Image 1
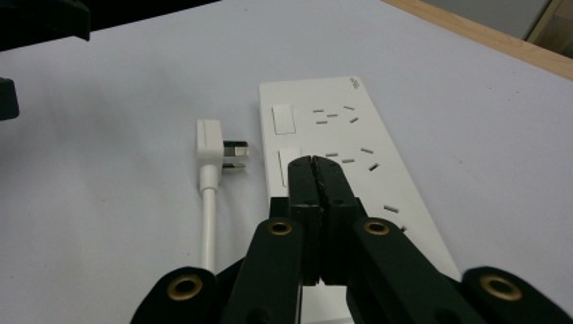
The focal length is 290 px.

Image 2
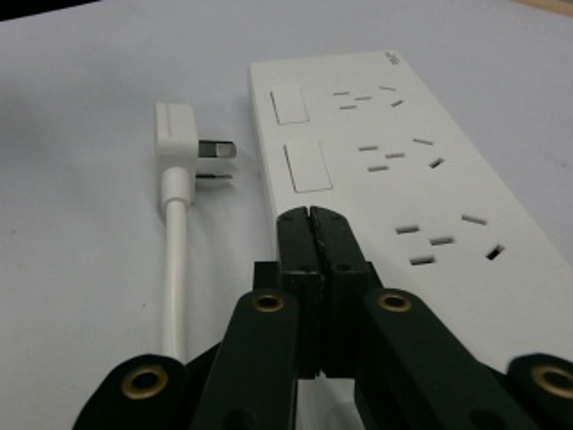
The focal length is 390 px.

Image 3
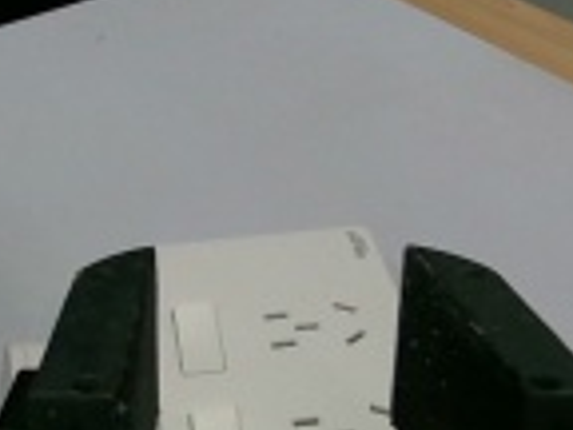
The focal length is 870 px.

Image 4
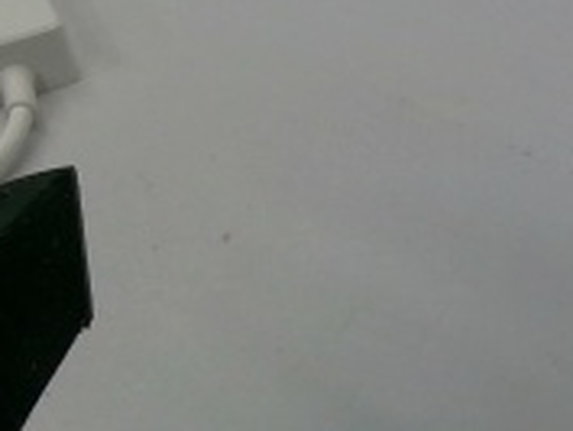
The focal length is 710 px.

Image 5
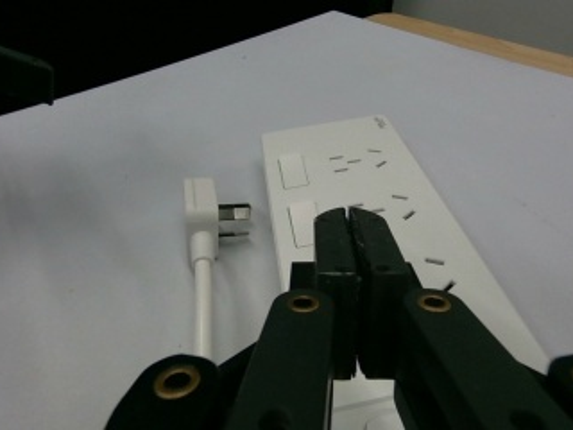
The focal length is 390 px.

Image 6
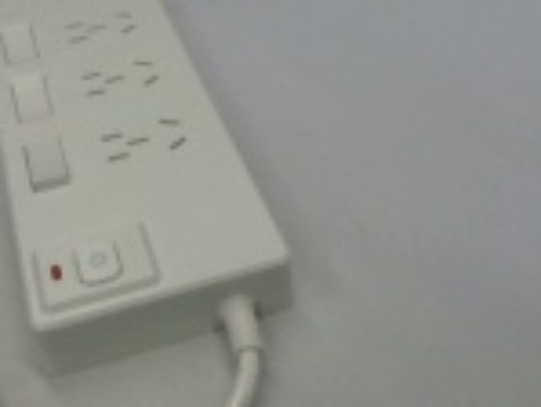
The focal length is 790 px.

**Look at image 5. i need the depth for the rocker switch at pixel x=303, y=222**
18.6cm

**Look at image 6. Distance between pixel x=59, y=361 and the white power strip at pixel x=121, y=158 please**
8.2cm

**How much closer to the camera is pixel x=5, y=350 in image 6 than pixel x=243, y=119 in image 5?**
6.4cm

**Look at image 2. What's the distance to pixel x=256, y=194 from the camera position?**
17.5cm

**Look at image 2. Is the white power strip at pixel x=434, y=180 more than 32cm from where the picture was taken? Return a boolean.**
false

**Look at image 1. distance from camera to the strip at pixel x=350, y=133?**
19.8cm

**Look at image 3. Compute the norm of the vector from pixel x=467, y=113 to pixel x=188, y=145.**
13.5cm

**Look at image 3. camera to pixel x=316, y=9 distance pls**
51.1cm

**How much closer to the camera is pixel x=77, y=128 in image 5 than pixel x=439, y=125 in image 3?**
7.3cm

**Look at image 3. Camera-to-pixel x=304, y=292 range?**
29.0cm

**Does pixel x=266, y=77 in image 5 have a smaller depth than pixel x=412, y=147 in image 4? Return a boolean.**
false

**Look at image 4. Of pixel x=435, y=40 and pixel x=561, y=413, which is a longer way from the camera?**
pixel x=435, y=40

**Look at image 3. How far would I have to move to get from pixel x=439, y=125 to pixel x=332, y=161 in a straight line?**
6.0cm

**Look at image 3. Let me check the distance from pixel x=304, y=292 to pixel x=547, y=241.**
11.8cm

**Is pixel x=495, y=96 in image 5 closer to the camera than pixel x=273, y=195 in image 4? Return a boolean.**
false

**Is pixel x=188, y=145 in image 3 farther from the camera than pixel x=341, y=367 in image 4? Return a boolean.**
true

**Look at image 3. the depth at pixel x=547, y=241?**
35.4cm

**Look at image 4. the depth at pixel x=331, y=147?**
22.2cm

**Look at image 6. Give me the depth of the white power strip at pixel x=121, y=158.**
29.3cm

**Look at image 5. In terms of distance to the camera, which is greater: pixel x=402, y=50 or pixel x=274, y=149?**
pixel x=402, y=50

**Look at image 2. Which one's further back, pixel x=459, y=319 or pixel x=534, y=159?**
pixel x=534, y=159

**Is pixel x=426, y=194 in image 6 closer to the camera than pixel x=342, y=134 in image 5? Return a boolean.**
false

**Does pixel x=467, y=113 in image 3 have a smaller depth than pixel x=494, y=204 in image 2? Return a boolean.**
false

